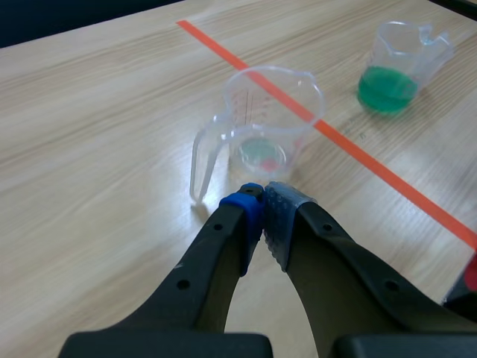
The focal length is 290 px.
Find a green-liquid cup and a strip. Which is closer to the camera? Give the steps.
Green-liquid cup: pixel (386, 91), depth ≈ 37.1 cm
Strip: pixel (401, 186), depth ≈ 32.8 cm
Compare the depths: 32.8 < 37.1
Closer to the camera: strip
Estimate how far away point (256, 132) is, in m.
0.290
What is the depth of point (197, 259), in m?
0.070
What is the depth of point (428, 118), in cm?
40.3
